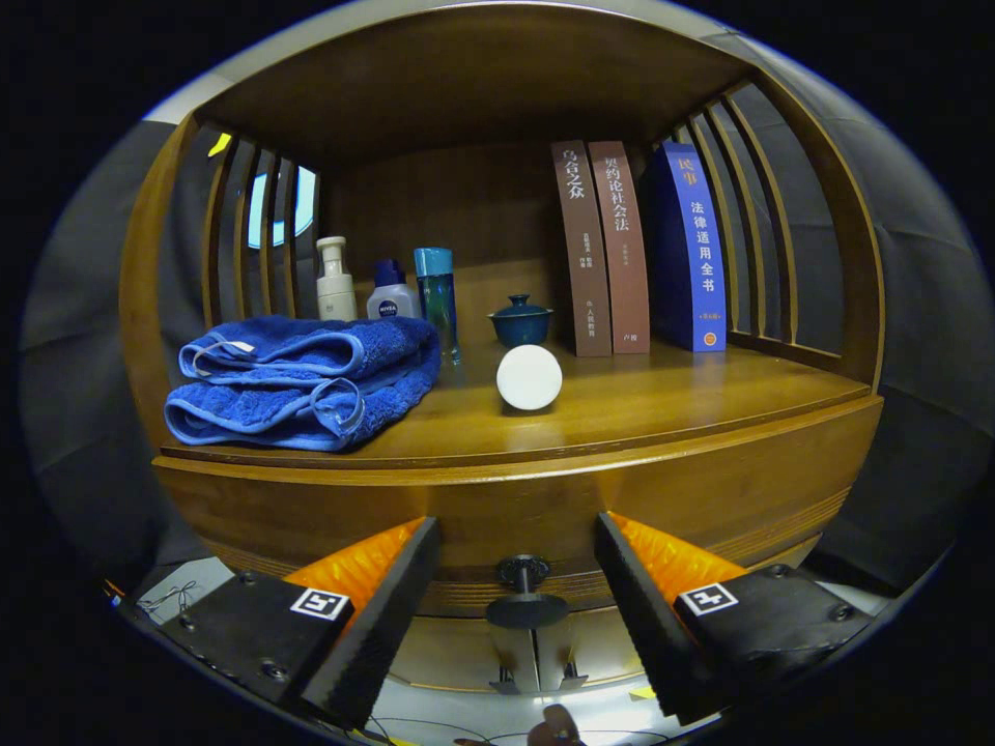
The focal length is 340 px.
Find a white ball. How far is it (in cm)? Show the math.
Position in the image: (528, 369)
Opposite edges: (496, 377), (562, 377)
Apparent span = 562 - 496 = 66 px
True span ≈ 3.5 cm
Depth = focal length × true span / apparent span = 340 × 3.5 / 66 = 18.0 cm
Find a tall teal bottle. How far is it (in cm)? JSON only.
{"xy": [430, 257], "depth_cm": 31.7}
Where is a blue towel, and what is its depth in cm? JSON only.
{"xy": [329, 369], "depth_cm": 16.5}
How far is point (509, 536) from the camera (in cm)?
13.4
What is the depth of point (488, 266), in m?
0.45
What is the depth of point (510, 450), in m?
0.14
